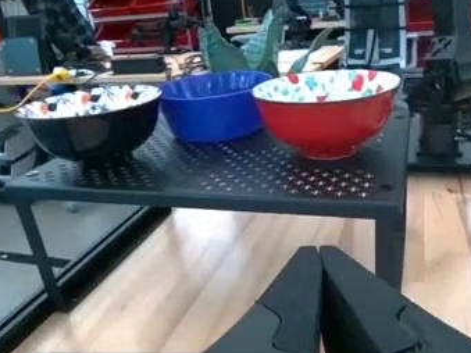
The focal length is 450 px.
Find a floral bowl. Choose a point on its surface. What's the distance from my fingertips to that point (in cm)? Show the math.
Where the fingertips would meet: at (321, 270), depth ≈ 11.0 cm
Floral bowl: at (89, 125), depth ≈ 34.4 cm
Ahead = object depth - fingertip depth = 34.4 - 11.0 = 23.4 cm
Right of the fingertips ≈ -15.6 cm
Down from the fingertips ≈ -7.0 cm
Distance = sqrt(ahead^2 + right^2 + down^2) = sqrt(23.4^2 + (-15.6)^2 + (-7.0)^2) = 29.0 cm
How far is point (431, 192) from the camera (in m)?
0.60
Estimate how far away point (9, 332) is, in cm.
39.0
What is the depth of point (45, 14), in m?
2.69
